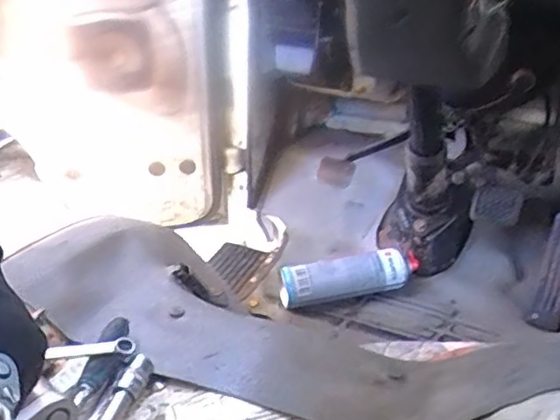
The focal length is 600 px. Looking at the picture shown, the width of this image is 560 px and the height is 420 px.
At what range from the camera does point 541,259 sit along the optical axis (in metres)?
0.985

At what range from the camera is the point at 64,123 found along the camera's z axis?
3.533 feet

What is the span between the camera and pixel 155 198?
1187mm

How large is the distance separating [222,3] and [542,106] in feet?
1.967

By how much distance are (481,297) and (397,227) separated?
175mm

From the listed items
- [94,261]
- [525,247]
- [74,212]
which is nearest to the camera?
[94,261]

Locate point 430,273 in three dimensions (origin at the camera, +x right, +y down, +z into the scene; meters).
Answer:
(0.253, 0.106, 1.022)

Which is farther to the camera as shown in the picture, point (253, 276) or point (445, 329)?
point (253, 276)

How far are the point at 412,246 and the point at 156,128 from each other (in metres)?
0.518

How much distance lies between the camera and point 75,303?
603 mm

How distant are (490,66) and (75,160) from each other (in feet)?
2.475

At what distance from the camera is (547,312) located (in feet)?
3.161

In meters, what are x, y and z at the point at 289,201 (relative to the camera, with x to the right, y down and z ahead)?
(0.018, -0.016, 1.175)

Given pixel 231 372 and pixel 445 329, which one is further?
pixel 445 329

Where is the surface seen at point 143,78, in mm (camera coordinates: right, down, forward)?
(-236, -227, 1026)

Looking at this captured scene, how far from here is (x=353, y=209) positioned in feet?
3.743

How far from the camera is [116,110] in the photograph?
109.7cm

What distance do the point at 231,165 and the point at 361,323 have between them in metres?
0.428

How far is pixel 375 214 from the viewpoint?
3.686ft

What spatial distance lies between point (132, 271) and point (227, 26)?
58.3 cm

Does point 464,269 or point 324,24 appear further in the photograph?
point 464,269

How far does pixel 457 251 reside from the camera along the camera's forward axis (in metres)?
0.990

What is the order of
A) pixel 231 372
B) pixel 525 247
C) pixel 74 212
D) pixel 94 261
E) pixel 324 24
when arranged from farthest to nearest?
1. pixel 74 212
2. pixel 525 247
3. pixel 324 24
4. pixel 94 261
5. pixel 231 372
